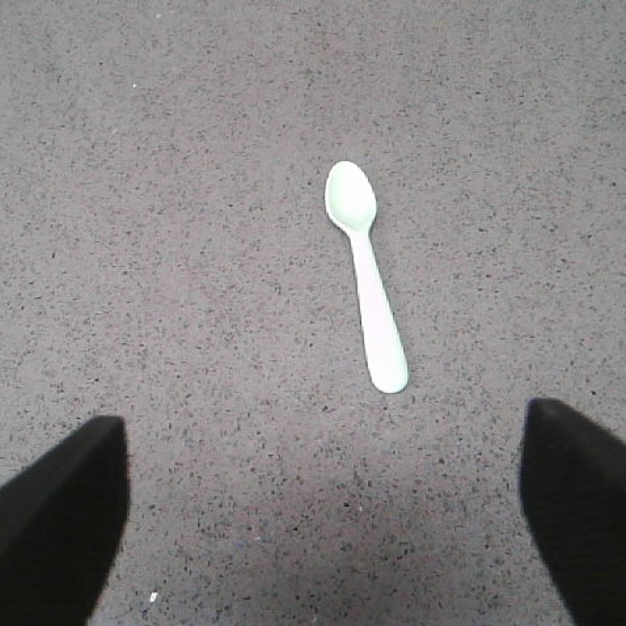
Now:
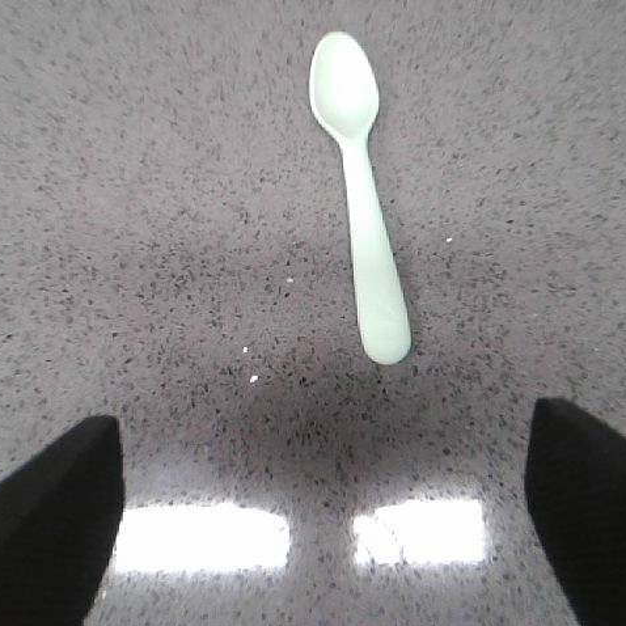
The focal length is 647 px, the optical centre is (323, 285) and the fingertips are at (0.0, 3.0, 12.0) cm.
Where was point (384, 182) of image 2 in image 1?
[383, 263]
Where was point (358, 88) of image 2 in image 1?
[361, 197]
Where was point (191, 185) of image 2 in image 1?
[238, 268]
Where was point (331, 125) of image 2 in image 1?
[342, 222]
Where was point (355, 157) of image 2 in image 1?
[360, 243]
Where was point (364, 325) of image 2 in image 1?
[372, 364]
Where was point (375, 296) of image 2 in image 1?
[379, 340]
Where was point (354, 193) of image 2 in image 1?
[360, 268]
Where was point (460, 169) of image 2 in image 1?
[440, 253]
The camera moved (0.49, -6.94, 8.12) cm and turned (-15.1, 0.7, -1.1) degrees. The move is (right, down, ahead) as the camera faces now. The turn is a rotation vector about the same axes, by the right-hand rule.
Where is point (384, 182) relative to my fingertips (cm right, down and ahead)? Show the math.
In image 1: (383, 263)
Lens distortion: small
With the camera's turn undone = (383, 263) rotated by (15.1, -0.7, 1.1) degrees = (380, 88)
Shift in y = 88 - 182 = -94 px
Pixels from centre = 88 - 285 = -197 px
Depth = (focal length · move down - pixels from centre · move ahead) / shift = (647 · (-6.94) - (-197) · 8.12) / (-94) = (-4490.18 - (-1599.64)) / (-94) = -2890.54 / (-94) = 30.8 cm
Right of the camera = (x - centre x) · depth / focal length = (384 - 323) · 30.8 / 647 = 2.9 cm
Down from the camera = (y - centre y) · depth / focal length = (182 - 285) · 30.8 / 647 = -4.9 cm
Offset = (right, down, depth) - fingertips = (2.9, -4.9, 30.8) - (0.0, 3.0, 12.0) = (2.9, -7.9, 18.8) cm
Between the fingers? no
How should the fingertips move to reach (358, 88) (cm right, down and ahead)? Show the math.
In image 1: (361, 197)
Lens distortion: small
With the camera's turn undone = (361, 197) rotated by (15.1, -0.7, 1.1) degrees = (359, 13)
Shift in y = 13 - 88 = -75 px
Pixels from centre = 13 - 285 = -272 px
Depth = (focal length · move down - pixels from centre · move ahead) / shift = (647 · (-6.94) - (-272) · 8.12) / (-75) = (-4490.18 - (-2208.64)) / (-75) = -2281.54 / (-75) = 30.4 cm
Right of the camera = (x - centre x) · depth / focal length = (358 - 323) · 30.4 / 647 = 1.6 cm
Down from the camera = (y - centre y) · depth / focal length = (88 - 285) · 30.4 / 647 = -9.3 cm
Offset = (right, down, depth) - fingertips = (1.6, -9.3, 30.4) - (0.0, 3.0, 12.0) = (1.6, -12.3, 18.4) cm
Between the fingers? no
